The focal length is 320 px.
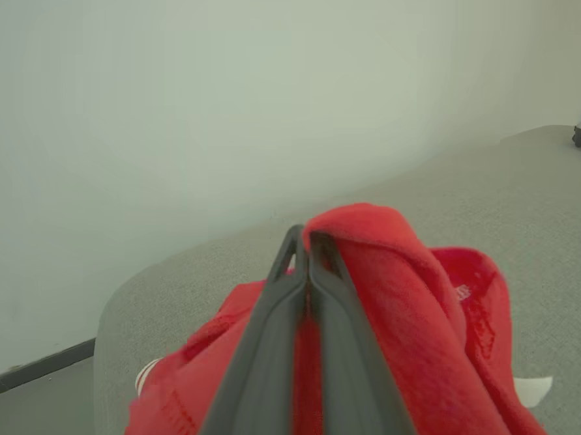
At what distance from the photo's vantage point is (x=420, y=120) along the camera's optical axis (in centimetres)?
84.6

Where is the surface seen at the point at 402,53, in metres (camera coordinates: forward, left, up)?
(0.734, -0.245, 0.360)

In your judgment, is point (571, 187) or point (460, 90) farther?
point (460, 90)

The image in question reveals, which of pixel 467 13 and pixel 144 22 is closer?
pixel 144 22

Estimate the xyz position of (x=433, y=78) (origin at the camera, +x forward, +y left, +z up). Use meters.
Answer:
(0.803, -0.347, 0.336)

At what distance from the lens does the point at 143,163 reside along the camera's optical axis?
625 mm

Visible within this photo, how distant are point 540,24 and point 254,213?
0.895m

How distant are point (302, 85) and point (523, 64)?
67.3cm

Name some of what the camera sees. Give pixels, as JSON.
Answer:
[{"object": "clothing", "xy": [396, 302]}]

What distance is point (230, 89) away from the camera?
2.053ft

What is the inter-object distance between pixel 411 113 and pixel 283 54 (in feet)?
1.218

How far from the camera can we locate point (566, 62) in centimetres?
96.2

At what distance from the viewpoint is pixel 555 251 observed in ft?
1.206

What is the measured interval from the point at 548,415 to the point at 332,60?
2.162 feet

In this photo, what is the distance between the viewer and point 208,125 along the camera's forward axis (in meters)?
0.643

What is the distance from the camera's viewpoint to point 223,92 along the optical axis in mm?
622

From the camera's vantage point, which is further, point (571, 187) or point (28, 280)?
point (28, 280)

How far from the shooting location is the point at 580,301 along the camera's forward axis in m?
0.305
